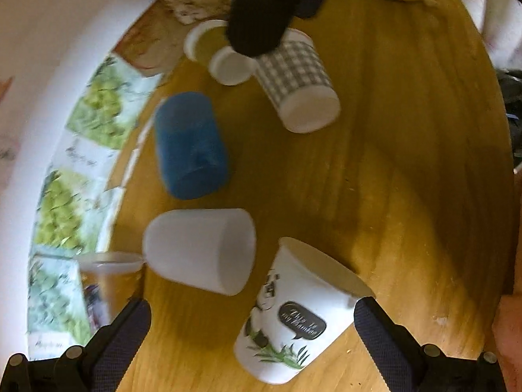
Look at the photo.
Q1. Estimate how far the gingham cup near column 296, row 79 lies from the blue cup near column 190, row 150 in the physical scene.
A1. It comes to 10.7 centimetres.

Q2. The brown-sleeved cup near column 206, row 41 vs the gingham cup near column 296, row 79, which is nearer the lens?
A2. Looks like the gingham cup.

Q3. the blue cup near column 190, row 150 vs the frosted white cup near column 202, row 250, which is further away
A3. Farther: the blue cup

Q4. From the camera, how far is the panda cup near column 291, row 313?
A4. The camera is 12.1 centimetres from the panda cup near column 291, row 313.

